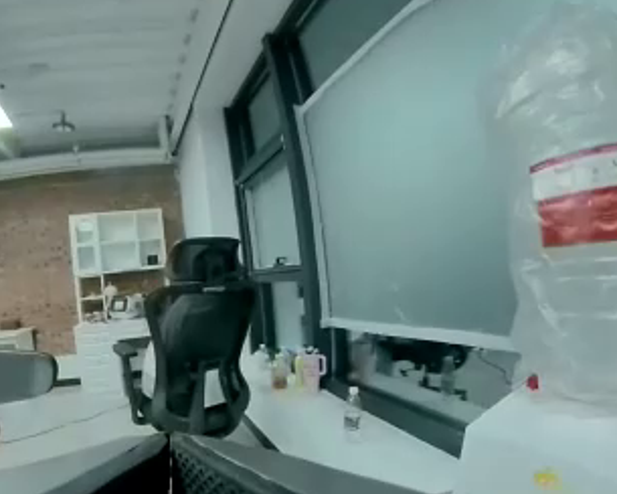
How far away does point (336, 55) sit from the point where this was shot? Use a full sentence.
Point (336, 55) lies at roughly 1.57 metres from the camera.
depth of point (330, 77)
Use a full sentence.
The camera sees point (330, 77) at a depth of 1.54 metres.
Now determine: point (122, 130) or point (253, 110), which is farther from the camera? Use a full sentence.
Between point (122, 130) and point (253, 110), the object deeper in the scene is point (122, 130).
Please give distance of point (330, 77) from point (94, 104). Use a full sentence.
Taking depth into account, point (330, 77) and point (94, 104) are 2.14 metres apart.
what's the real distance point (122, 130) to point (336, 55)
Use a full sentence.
distance from point (122, 130) to point (336, 55) is roughly 2.44 metres
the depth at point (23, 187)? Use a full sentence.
From where the picture was taken, point (23, 187) is about 2.29 metres away.
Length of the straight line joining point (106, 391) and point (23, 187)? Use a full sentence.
The estimated distance from point (23, 187) to point (106, 391) is 2.42 metres.
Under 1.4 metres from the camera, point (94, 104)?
No
